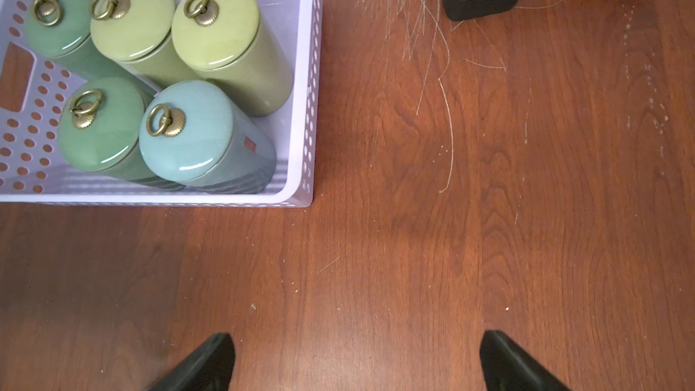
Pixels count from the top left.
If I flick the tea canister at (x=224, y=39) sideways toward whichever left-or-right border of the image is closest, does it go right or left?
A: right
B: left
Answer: B
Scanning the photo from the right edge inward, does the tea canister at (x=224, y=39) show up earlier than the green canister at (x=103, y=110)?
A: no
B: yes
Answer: B
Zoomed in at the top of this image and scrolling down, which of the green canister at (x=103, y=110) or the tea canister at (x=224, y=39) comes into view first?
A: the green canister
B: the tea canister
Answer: B
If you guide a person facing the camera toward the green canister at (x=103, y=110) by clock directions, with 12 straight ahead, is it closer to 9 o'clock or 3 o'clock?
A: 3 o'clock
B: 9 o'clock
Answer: A
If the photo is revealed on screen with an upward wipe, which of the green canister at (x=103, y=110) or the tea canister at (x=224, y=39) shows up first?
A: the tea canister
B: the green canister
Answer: B
